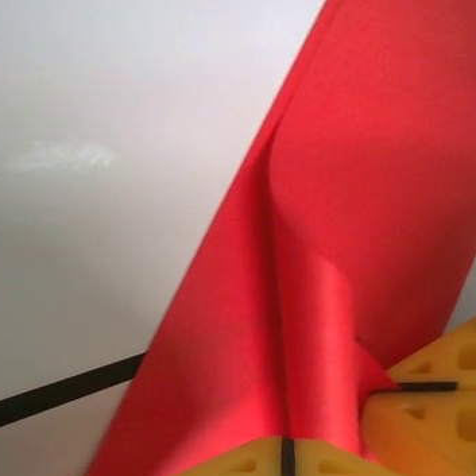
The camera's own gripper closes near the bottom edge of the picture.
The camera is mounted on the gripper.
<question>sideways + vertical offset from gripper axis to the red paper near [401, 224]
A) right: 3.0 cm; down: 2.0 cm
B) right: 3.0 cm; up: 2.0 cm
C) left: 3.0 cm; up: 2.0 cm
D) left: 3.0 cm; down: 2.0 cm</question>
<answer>B) right: 3.0 cm; up: 2.0 cm</answer>
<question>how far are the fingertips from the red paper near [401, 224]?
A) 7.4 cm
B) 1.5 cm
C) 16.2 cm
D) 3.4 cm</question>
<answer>A) 7.4 cm</answer>
